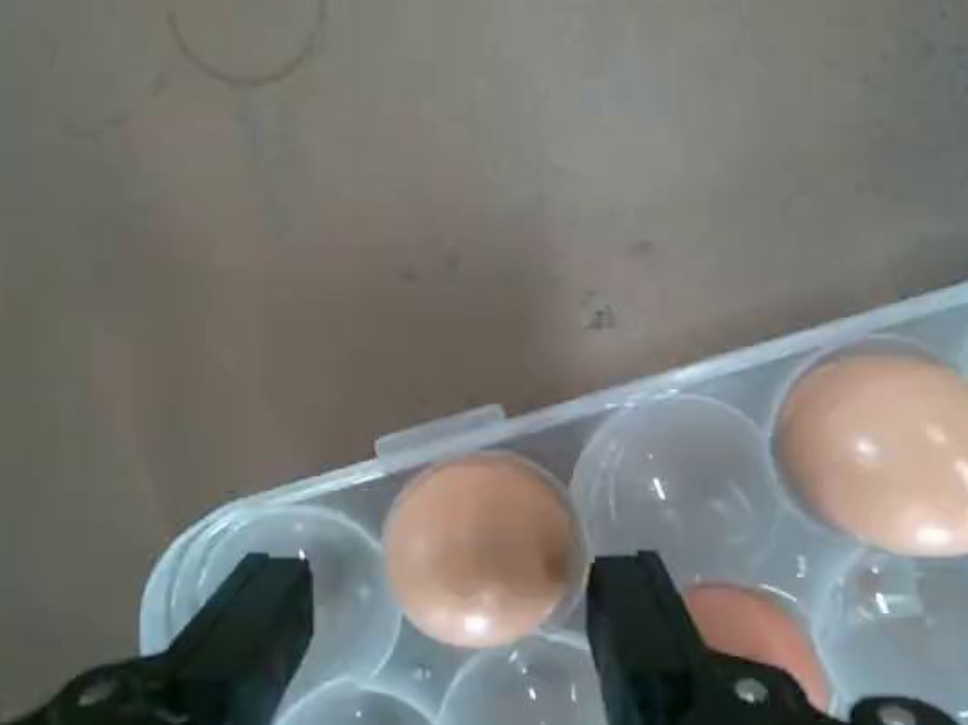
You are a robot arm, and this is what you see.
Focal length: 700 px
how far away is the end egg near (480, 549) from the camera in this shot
5.7 inches
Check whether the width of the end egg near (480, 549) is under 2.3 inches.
Yes
